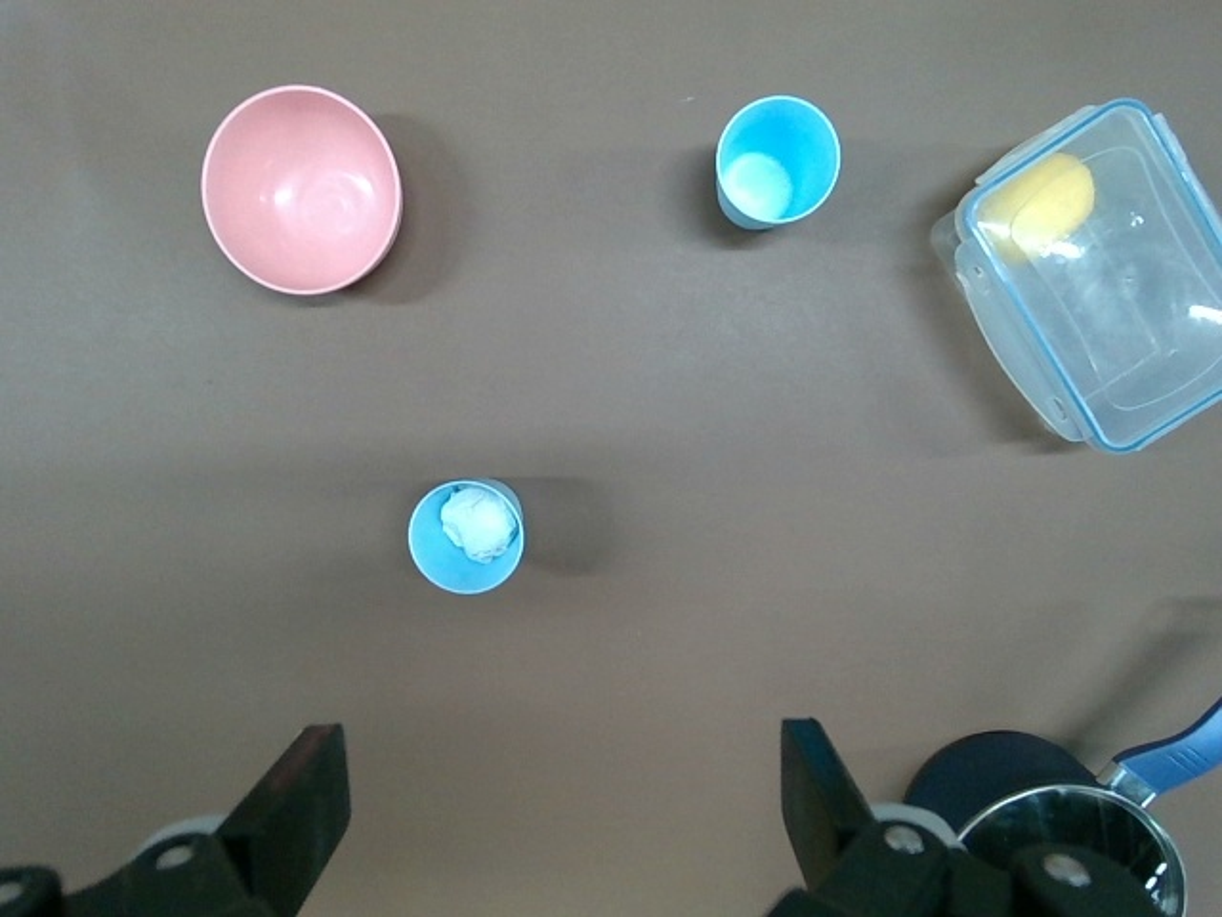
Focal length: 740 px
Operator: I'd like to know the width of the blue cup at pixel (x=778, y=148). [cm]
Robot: around 8.4 cm
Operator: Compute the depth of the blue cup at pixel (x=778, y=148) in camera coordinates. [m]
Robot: around 0.508 m
